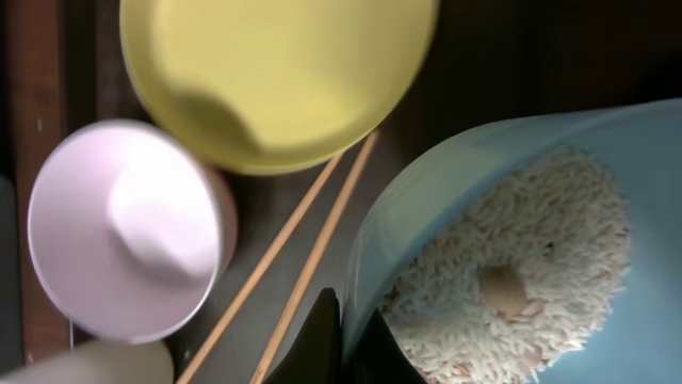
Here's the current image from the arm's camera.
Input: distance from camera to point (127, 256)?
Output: 23.7 cm
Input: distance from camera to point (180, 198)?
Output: 23.1 cm
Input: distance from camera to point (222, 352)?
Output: 23.4 cm
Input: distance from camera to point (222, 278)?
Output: 23.1 cm
